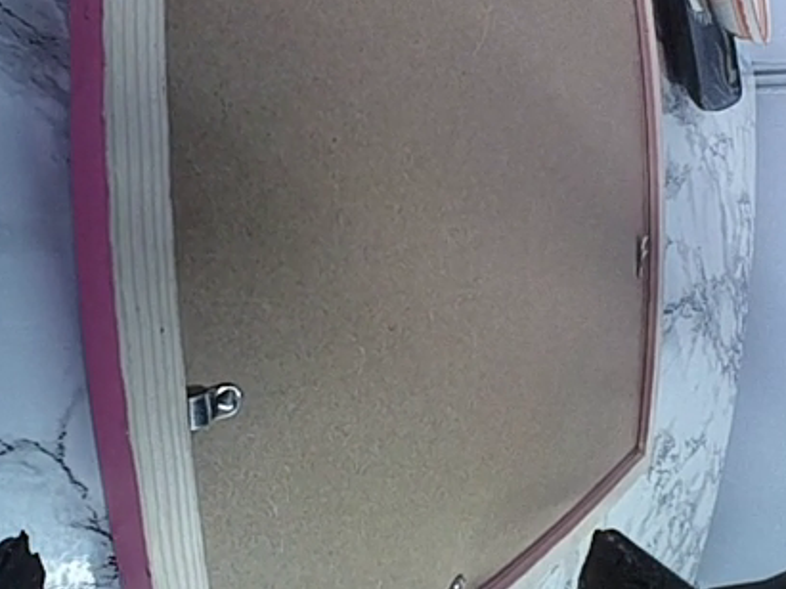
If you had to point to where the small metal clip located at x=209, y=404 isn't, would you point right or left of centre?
Right.
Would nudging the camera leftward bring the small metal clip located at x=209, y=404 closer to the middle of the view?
Yes.
